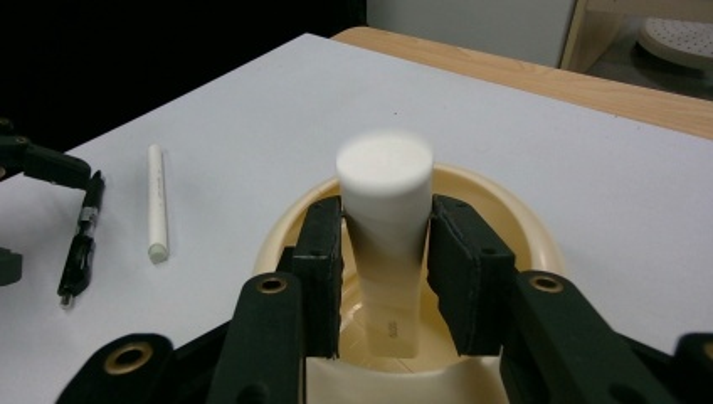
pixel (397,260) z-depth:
94 millimeters
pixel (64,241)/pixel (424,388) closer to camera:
Pixel (424,388)
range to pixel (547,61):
1294 millimeters
